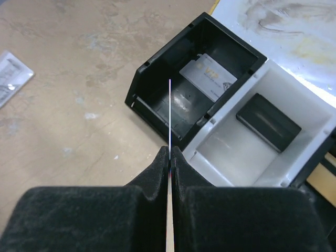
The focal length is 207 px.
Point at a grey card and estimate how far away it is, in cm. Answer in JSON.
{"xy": [208, 76], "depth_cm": 35.9}
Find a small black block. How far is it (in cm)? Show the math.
Location: (268, 121)
Endpoints: (246, 104), (291, 141)
Span in pixels = √((291 - 246)² + (141 - 104)²) = 58 px
Physical span ≈ 8.9 cm
Depth = focal length · physical span / span in pixels = 207 · 8.9 / 58 = 31.8 cm
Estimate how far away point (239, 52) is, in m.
0.310
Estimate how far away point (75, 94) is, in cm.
36.6
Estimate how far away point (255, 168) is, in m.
0.320
